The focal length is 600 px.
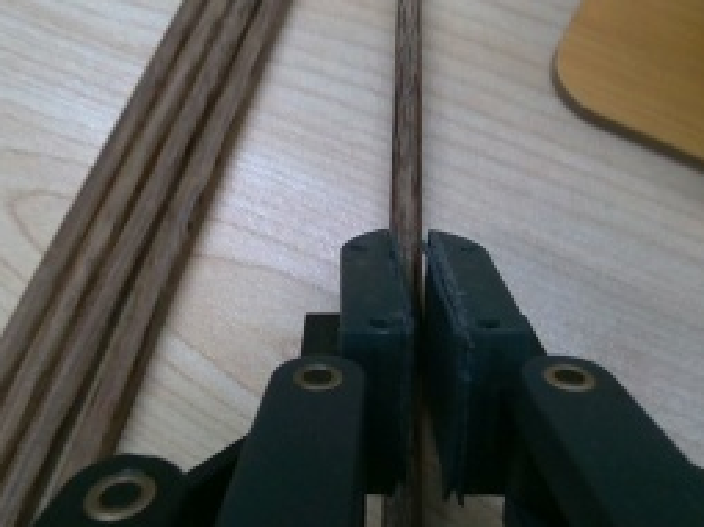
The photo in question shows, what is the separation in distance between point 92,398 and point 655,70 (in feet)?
0.431

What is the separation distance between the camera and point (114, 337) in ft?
0.384

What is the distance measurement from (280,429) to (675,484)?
3.7 centimetres

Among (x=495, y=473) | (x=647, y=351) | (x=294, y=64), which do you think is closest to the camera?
(x=495, y=473)

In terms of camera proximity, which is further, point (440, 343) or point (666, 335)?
point (666, 335)

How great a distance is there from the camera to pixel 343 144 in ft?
0.418

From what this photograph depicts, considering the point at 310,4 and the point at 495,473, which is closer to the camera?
the point at 495,473

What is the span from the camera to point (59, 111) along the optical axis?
0.134 meters

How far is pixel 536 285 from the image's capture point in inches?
4.59

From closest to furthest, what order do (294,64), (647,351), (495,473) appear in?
(495,473) → (647,351) → (294,64)

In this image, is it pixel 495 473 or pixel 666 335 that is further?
pixel 666 335

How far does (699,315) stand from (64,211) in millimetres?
130

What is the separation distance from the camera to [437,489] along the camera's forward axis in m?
0.089

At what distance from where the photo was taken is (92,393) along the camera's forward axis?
114mm

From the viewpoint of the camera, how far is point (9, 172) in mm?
131

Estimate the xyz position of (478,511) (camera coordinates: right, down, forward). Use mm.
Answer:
(19, 38, 92)

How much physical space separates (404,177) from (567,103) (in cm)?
3.9

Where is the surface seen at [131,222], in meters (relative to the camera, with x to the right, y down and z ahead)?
(-0.045, -0.009, 0.122)

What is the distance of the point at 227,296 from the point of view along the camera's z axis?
0.394 ft

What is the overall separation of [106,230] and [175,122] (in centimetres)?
2.8

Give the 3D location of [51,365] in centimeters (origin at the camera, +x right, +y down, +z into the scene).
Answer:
(-5.8, 2.0, 11.6)

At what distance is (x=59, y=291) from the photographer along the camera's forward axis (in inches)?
4.69

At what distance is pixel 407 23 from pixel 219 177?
0.054 metres
